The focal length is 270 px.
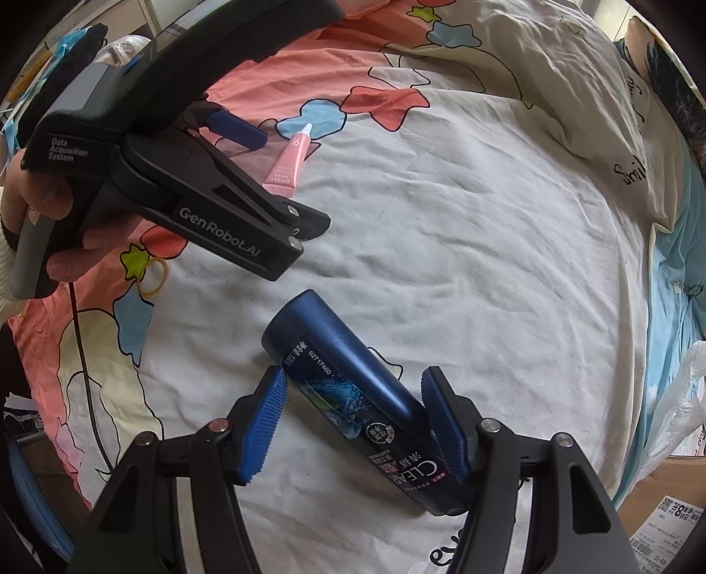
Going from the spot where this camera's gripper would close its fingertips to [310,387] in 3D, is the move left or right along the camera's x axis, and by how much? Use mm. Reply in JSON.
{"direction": "left", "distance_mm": 20}

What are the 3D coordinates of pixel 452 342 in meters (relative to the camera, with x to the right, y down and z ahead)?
(0.056, 0.023, 0.147)

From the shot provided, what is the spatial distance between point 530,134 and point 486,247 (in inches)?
6.56

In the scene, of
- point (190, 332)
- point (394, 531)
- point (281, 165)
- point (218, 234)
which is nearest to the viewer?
point (218, 234)

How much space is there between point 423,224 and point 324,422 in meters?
0.132

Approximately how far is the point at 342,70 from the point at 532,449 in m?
0.324

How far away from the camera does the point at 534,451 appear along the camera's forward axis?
0.211 feet

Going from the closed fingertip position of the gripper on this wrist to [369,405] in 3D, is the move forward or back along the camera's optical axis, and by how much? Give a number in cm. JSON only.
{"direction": "back", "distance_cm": 2.4}

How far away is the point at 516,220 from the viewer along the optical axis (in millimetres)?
167

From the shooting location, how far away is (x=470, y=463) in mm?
64

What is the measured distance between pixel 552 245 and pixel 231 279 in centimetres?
22.9

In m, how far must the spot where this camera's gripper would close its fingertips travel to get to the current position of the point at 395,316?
0.042

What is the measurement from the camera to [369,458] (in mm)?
113

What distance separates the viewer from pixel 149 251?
16.5 cm

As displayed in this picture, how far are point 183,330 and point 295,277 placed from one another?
0.270 ft

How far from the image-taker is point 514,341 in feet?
0.480

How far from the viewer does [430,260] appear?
0.523 ft

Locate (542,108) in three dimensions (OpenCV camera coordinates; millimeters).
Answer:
(209, -215, 186)

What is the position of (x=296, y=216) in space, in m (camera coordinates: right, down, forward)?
(-0.027, -0.041, 0.124)

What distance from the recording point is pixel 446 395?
0.095 meters

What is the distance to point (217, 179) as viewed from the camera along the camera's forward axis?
0.286ft

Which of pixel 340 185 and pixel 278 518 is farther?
pixel 340 185

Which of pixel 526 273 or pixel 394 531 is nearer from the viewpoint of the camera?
pixel 394 531

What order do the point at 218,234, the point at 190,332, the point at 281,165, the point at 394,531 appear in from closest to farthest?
the point at 218,234
the point at 394,531
the point at 190,332
the point at 281,165

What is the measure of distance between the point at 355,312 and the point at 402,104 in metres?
0.187

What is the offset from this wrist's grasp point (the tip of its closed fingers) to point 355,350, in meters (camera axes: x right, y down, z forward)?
(0.000, -0.016, -0.017)

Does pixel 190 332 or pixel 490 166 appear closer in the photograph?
pixel 190 332
